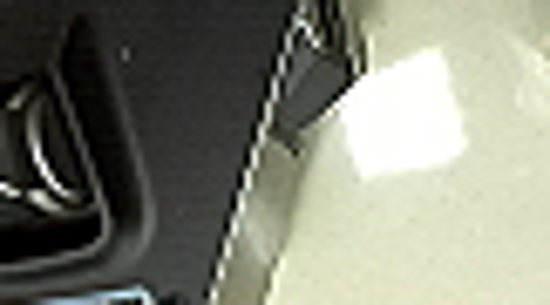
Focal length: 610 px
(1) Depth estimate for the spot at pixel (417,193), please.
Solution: About 84.7 cm
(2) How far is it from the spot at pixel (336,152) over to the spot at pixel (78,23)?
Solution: About 41.5 cm
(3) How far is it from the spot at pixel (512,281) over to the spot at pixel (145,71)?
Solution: About 58.1 cm
